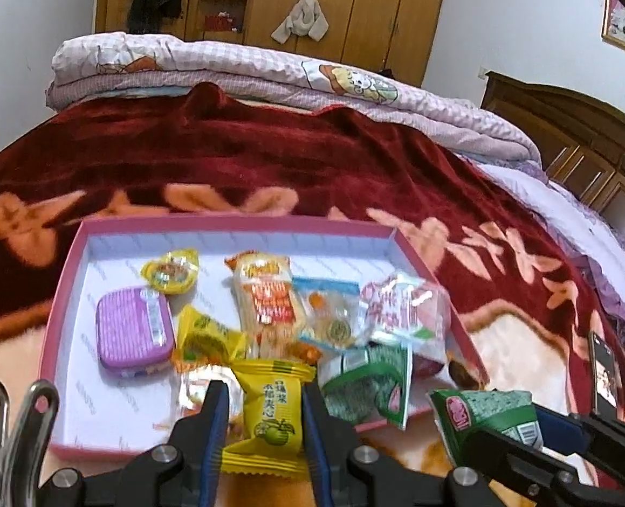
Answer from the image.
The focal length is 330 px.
How far does pixel (174, 355) lie from the point of view of this shot? In m, please. Round it. Answer: 0.17
closer one? pixel (391, 264) / the yellow snack packet @ (272, 417) Answer: yellow snack packet @ (272, 417)
The folded quilt @ (220, 62) or pixel (174, 303): which one is farther away from the camera? Answer: folded quilt @ (220, 62)
Now find how far pixel (64, 105) is from the pink tray @ (69, 283). In m, please. Round it. Answer: 0.97
I'd like the distance from the camera to the pink tray @ (69, 283). In m, please. Round it. Answer: 0.17
